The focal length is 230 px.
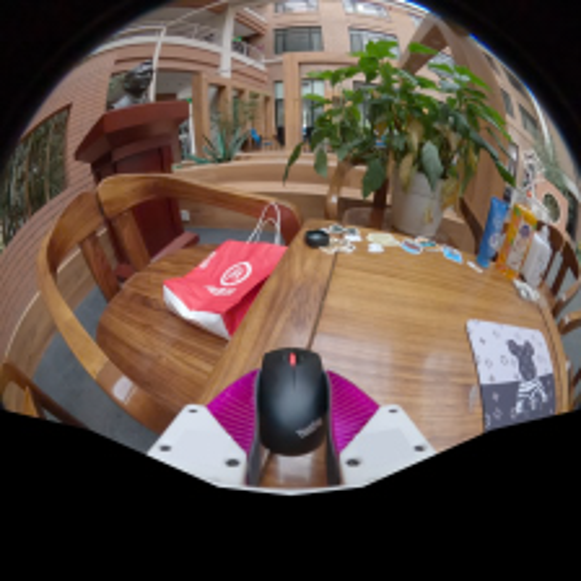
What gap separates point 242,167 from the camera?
6.002 feet

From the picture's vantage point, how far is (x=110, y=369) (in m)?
0.202

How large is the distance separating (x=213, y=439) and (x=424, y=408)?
0.633 feet

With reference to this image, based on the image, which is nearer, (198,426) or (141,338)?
(198,426)

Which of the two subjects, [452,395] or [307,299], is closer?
[452,395]

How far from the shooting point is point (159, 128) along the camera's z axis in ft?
2.914

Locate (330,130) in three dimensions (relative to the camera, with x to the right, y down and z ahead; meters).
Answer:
(0.162, -0.645, 0.745)

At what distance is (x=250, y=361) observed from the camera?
0.220m

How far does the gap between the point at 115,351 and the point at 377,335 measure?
0.556 metres

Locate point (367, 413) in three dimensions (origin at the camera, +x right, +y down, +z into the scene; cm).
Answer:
(3.8, 6.1, 9.6)

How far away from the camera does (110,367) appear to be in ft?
0.668

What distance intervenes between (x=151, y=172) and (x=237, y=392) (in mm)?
1437

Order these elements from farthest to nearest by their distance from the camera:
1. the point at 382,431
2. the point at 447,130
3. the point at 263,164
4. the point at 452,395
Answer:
1. the point at 263,164
2. the point at 447,130
3. the point at 452,395
4. the point at 382,431

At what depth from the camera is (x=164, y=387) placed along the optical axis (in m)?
0.352

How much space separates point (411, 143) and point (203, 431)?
2.864 feet

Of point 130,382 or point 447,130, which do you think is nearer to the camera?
point 130,382

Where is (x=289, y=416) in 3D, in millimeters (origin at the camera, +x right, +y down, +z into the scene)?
(-1, 73, 117)

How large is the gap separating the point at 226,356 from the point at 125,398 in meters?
0.149

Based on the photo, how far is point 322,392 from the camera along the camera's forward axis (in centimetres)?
13.2

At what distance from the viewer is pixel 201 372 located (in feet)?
1.268

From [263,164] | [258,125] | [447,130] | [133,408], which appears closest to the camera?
[133,408]

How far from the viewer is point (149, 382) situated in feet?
1.170

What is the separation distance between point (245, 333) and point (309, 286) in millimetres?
113
